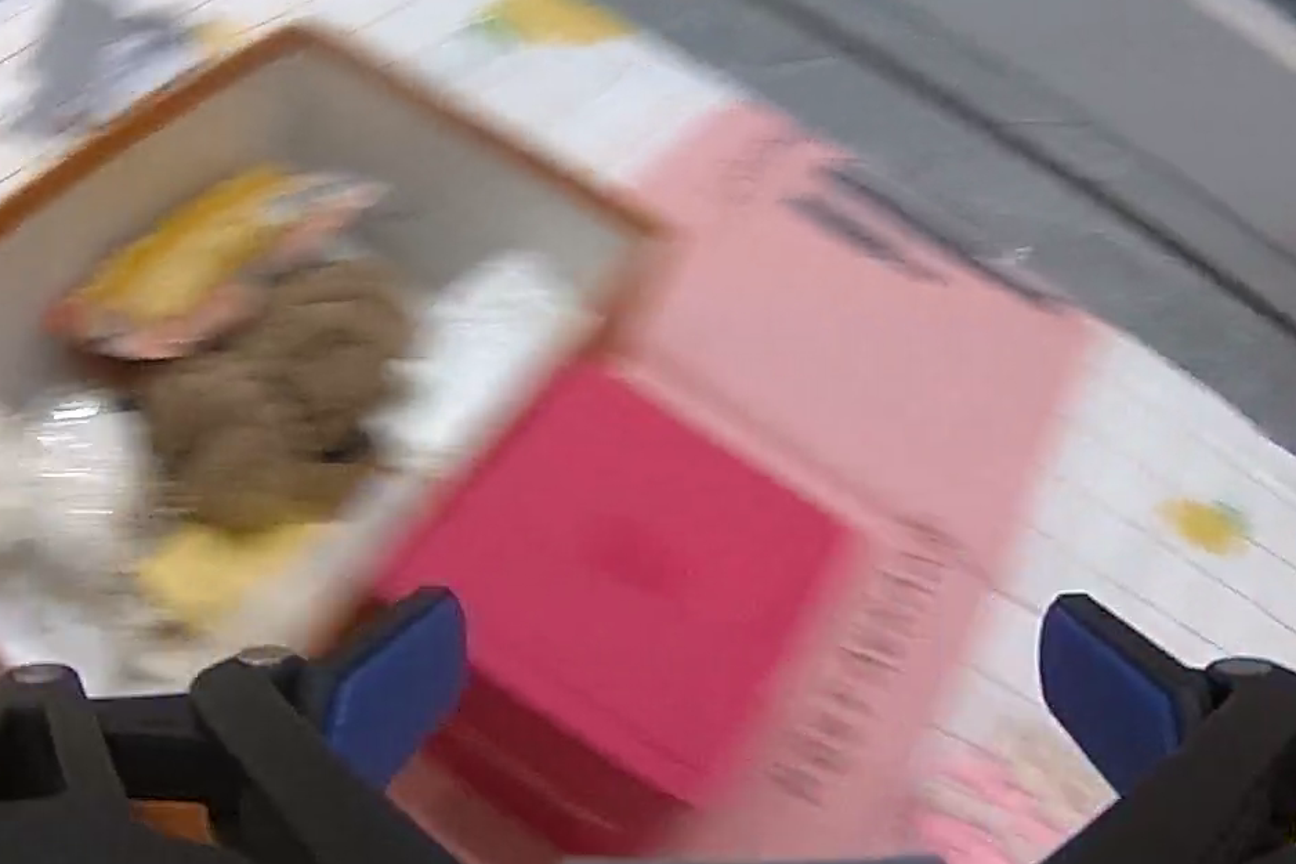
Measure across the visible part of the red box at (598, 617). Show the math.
True size ≈ 11.4 cm
Endpoints: (437, 510), (756, 722)
Apparent size = sqrt((756 - 437)^2 + (722 - 510)^2) = 383 px
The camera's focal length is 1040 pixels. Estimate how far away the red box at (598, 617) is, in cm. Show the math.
Depth = focal length * true size / apparent size = 1040 * 11.4 / 383 = 31.0 cm
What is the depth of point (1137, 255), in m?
1.48
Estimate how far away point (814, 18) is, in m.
1.61
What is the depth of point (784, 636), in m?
0.31
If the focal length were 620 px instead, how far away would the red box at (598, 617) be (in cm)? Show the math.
Depth = focal length * true size / apparent size = 620 * 11.4 / 383 = 18.5 cm
